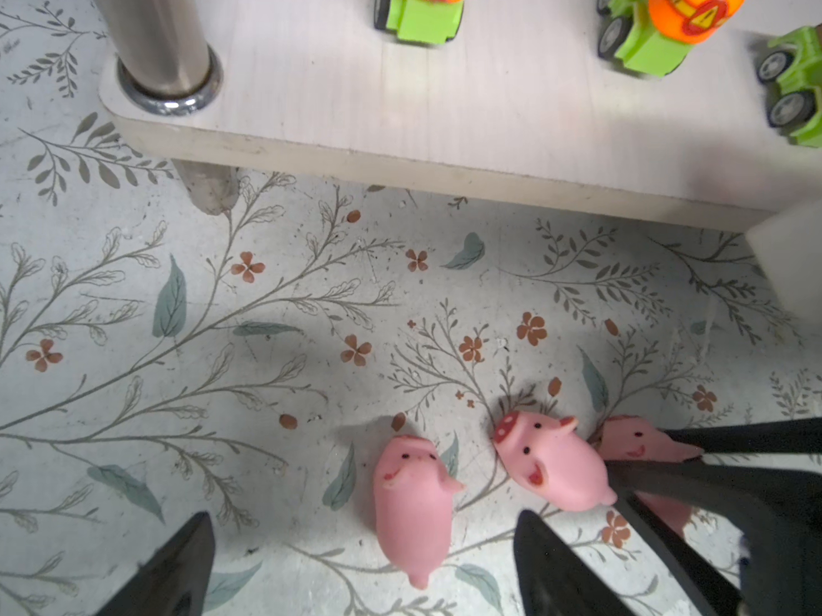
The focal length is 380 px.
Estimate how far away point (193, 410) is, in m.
0.16
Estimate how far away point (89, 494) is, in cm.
14.4
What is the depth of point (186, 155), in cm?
12.7
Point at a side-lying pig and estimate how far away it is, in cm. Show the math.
Location: (409, 506)
Endpoints: (373, 502), (451, 521)
Apparent size = sqrt((451 - 373)^2 + (521 - 502)^2) = 80 px
True size ≈ 3.0 cm
Depth = focal length * true size / apparent size = 380 * 3.0 / 80 = 14.2 cm
